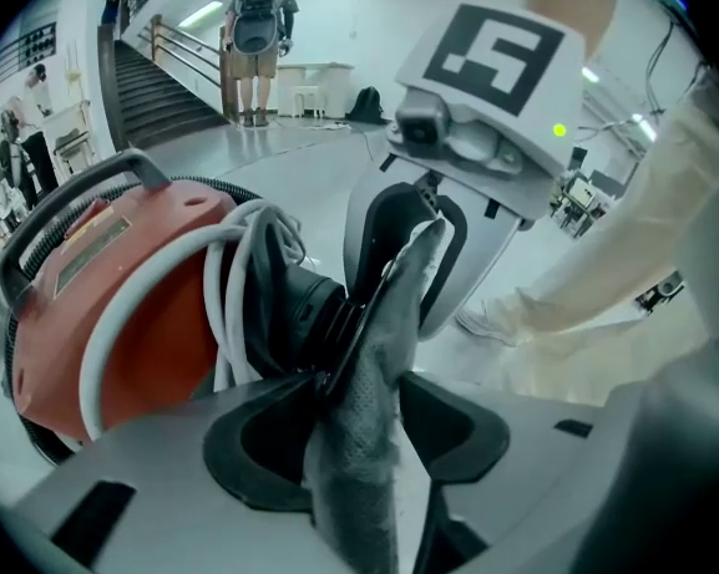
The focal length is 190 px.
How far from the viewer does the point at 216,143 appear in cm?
74.5

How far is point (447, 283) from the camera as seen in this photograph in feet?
0.334

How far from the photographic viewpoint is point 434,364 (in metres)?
0.505

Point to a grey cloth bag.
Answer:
[368,392]

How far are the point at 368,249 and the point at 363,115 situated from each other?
2979 millimetres

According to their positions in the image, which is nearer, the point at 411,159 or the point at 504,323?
the point at 411,159

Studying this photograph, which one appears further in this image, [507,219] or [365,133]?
[365,133]

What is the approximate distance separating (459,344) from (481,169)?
1.899 ft

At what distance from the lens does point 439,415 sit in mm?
69

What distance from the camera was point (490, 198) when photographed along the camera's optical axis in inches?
3.33

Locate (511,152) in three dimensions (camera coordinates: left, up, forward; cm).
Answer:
(-7.3, 6.3, 6.3)

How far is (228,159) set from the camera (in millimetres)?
531

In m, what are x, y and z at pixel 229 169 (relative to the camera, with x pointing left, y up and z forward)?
(0.408, 0.370, 0.460)

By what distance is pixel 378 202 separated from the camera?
0.391ft

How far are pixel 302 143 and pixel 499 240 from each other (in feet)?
3.217

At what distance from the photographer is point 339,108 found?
76.71 inches

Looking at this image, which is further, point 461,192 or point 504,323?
point 504,323

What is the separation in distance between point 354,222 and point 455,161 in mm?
74
